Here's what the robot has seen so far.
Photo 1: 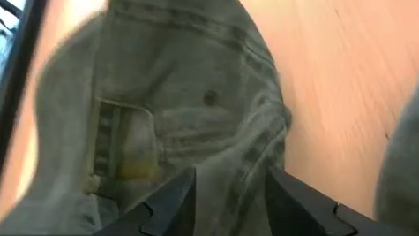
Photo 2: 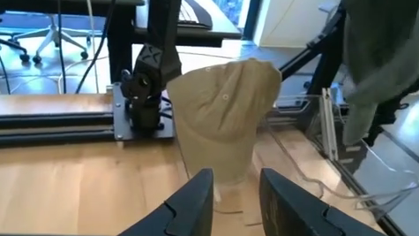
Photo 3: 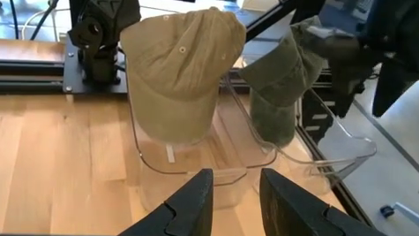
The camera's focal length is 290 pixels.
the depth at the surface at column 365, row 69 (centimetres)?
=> Approx. 30.5 cm
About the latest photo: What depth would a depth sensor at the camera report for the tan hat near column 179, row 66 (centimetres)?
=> Approx. 40.7 cm
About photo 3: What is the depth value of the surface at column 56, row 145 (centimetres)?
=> Approx. 41.6 cm
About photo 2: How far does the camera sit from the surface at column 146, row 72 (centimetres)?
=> Approx. 48.3 cm
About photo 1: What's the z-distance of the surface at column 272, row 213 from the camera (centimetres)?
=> Approx. 9.6 cm
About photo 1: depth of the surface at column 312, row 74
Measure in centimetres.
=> Approx. 16.4 cm
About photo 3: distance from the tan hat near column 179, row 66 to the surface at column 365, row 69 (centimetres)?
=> Approx. 23.3 cm
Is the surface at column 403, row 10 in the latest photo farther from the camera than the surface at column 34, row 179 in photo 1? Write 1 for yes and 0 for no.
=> 1
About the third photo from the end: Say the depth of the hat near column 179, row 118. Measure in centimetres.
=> Approx. 18.3 cm
